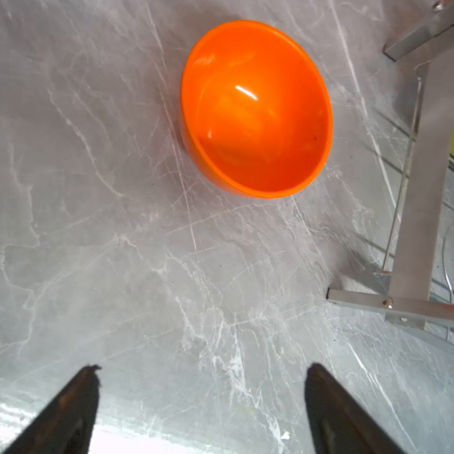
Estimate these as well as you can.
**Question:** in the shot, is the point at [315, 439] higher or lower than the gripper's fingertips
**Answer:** lower

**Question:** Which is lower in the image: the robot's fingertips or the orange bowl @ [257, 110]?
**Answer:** the robot's fingertips

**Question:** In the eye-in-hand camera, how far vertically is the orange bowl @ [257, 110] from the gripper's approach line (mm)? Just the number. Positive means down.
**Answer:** -58

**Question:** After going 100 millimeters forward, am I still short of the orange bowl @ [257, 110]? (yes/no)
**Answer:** yes

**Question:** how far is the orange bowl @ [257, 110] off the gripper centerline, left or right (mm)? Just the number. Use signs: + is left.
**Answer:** -41

